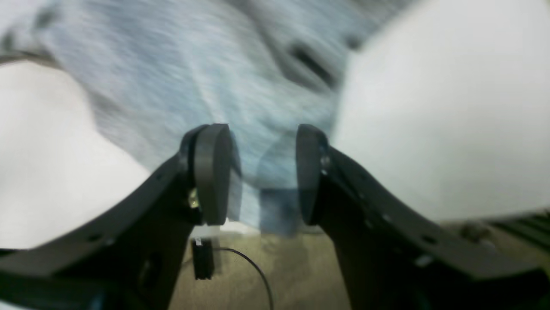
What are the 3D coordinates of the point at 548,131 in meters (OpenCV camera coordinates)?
(0.154, -0.013, 0.130)

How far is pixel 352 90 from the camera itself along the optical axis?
0.422ft

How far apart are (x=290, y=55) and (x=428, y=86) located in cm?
7.8

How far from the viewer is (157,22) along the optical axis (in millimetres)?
126

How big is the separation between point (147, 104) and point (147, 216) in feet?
0.265

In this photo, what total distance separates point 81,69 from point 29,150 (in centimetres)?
5.9

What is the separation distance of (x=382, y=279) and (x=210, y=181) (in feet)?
0.195

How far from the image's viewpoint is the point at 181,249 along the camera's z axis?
8.4 cm

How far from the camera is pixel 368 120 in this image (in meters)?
0.130

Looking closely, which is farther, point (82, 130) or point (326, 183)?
point (82, 130)

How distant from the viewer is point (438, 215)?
0.134 m

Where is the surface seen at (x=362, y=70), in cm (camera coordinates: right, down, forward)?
(4.7, -4.6, 12.8)

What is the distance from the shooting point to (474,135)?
0.428 ft

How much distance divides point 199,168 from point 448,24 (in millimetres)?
148

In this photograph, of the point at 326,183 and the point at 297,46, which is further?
the point at 297,46

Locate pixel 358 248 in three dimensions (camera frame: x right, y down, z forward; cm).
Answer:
(2.5, 2.8, 7.0)

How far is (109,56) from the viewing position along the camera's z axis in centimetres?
12.4

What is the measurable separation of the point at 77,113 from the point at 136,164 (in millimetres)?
43

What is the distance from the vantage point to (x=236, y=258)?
13.6 cm

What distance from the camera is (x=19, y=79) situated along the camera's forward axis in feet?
0.424

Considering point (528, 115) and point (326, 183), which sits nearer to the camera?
point (326, 183)
